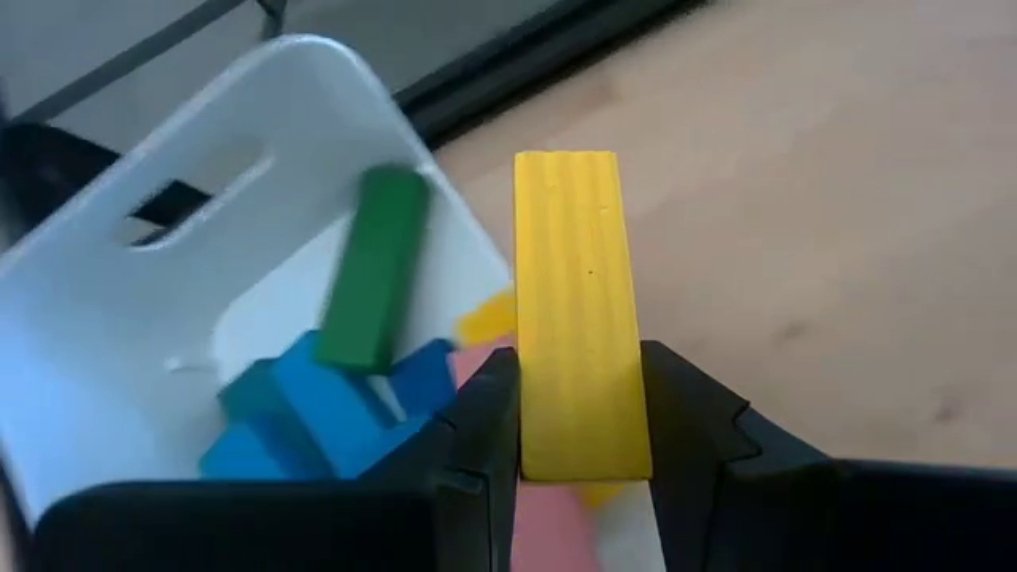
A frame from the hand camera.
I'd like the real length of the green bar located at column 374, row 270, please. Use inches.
The longest side of the green bar located at column 374, row 270 is approximately 3.0 in.
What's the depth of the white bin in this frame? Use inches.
The estimated depth of the white bin from the camera is 6.8 in.
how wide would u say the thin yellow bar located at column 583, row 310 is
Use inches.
The breadth of the thin yellow bar located at column 583, row 310 is about 0.9 in.
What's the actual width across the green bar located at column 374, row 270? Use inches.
The true width of the green bar located at column 374, row 270 is 1.1 in.
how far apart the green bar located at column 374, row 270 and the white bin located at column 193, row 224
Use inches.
The green bar located at column 374, row 270 and the white bin sit about 2.4 in from each other.
